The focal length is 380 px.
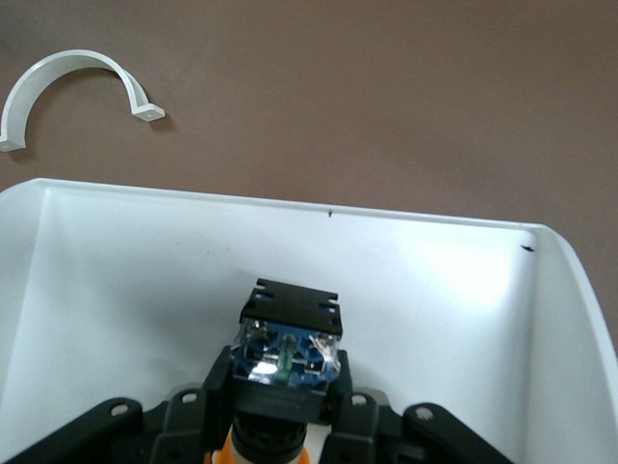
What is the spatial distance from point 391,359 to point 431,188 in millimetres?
251

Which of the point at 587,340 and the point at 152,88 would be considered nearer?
the point at 587,340

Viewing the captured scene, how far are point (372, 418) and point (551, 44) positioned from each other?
0.433 metres

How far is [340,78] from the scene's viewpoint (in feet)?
1.319

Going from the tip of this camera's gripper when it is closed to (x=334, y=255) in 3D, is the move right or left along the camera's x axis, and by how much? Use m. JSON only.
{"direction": "right", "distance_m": 0.022}

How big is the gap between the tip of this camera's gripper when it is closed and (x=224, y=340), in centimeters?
4.7

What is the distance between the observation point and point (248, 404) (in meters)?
0.129

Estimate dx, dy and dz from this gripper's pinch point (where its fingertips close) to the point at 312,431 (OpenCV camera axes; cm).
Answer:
(1.1, 3.9, 2.1)

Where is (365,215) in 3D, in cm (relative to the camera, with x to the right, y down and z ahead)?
(2.5, -0.9, 17.3)

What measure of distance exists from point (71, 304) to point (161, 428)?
134mm

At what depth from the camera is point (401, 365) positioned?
168mm

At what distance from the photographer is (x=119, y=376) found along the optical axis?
0.673ft

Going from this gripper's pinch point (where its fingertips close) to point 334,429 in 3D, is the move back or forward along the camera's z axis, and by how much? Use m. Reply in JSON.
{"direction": "back", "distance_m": 0.062}

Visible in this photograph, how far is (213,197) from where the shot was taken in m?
0.191

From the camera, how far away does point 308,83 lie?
40.6 centimetres

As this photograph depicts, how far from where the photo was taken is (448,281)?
0.554 ft

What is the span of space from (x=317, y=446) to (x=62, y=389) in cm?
14.1

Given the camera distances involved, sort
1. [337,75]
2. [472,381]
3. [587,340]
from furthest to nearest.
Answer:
1. [337,75]
2. [472,381]
3. [587,340]

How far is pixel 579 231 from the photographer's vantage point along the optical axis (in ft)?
1.185

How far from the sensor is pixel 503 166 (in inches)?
14.75

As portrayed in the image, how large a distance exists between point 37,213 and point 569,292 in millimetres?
260

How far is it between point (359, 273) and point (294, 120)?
27.2cm

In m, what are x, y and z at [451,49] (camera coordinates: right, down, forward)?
(0.148, -0.194, 0.392)

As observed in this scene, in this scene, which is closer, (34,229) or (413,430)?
(413,430)

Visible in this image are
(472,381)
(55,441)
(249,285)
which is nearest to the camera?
(55,441)

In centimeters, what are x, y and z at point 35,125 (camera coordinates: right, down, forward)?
(-32.8, -12.9, 43.9)

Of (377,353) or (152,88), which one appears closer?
(377,353)
